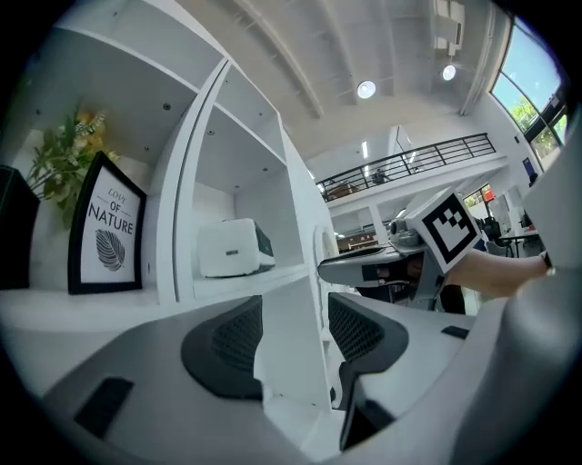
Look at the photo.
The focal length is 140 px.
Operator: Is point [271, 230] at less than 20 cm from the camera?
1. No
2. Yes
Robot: 1
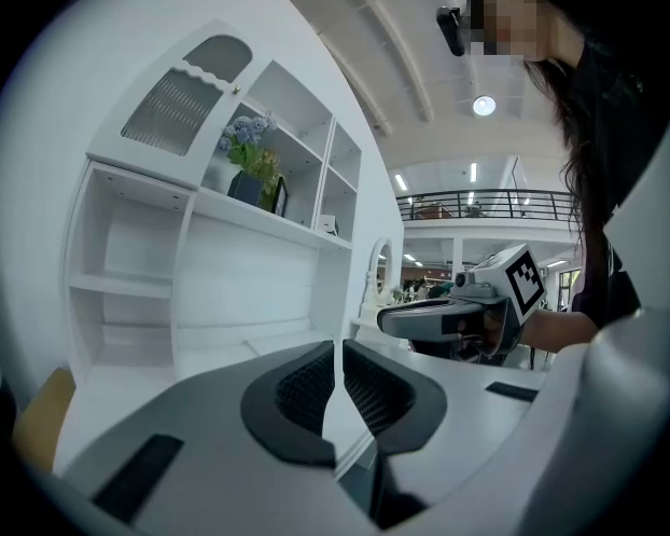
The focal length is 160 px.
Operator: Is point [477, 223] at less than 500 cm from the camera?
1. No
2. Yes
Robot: 2
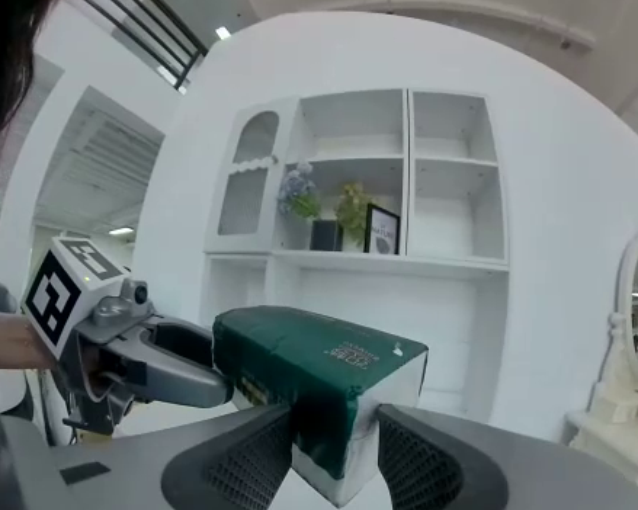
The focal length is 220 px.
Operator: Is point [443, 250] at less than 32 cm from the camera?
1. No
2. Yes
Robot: 1
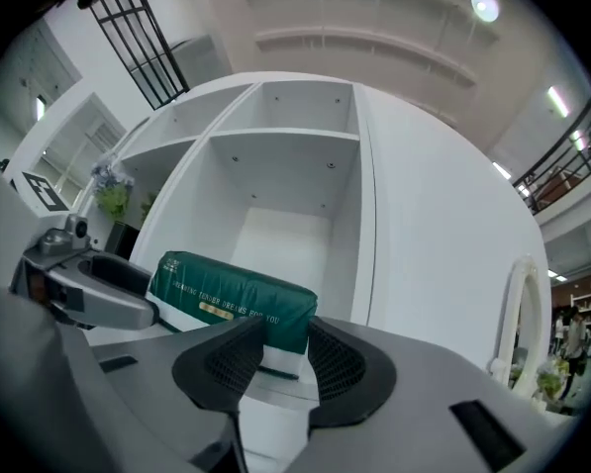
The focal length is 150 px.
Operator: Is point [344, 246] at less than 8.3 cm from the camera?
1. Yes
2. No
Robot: 2
